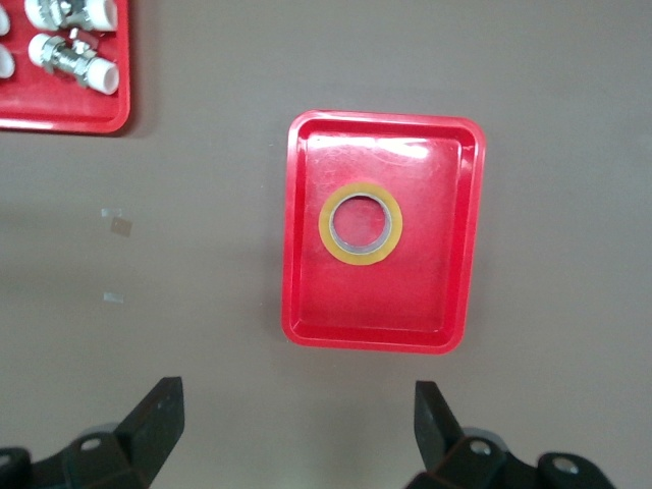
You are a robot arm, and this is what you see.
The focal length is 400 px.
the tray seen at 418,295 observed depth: 58.6cm.
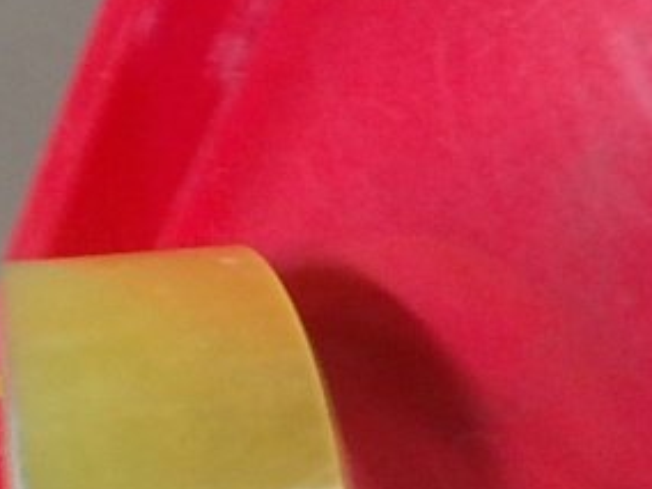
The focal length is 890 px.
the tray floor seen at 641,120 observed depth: 16.4cm.
